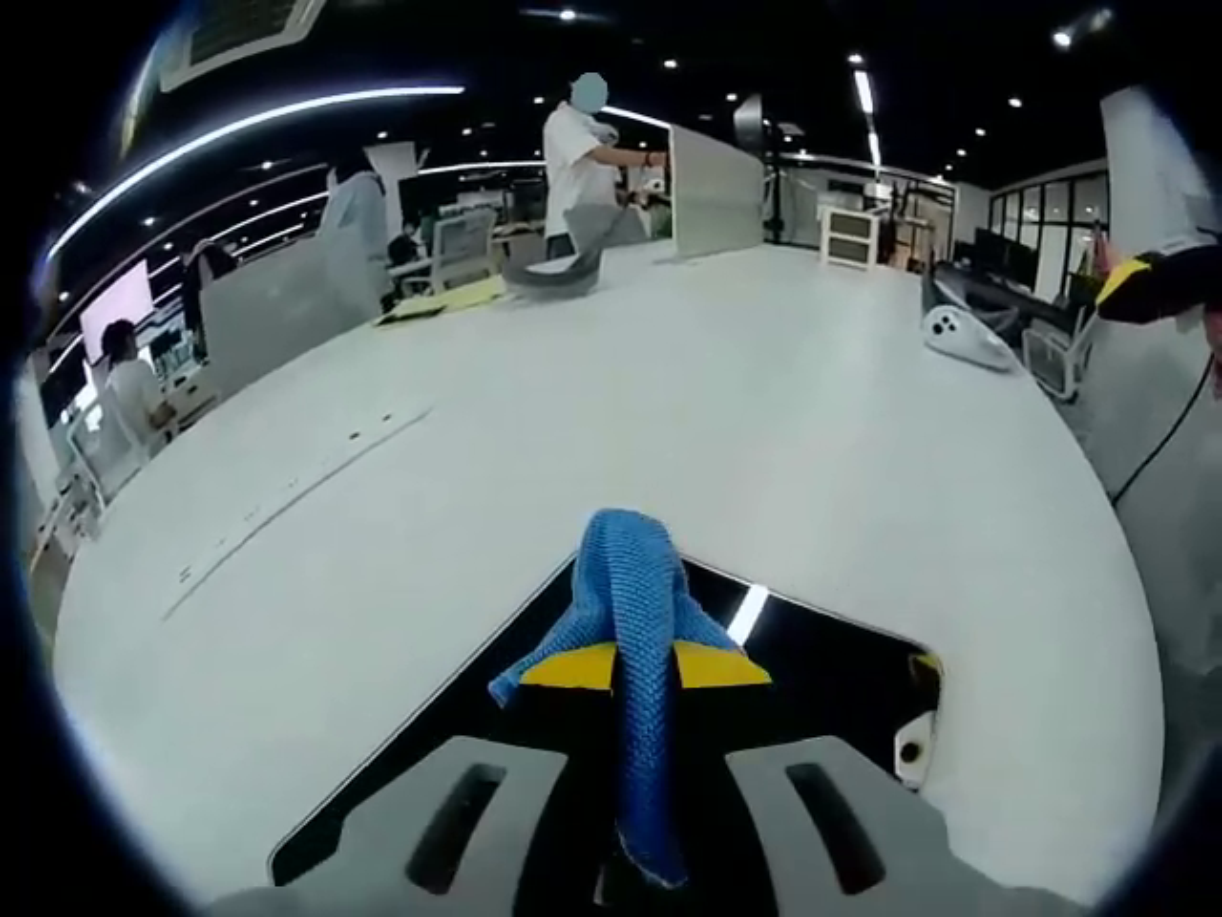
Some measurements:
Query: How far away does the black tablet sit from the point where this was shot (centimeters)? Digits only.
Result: 10.8
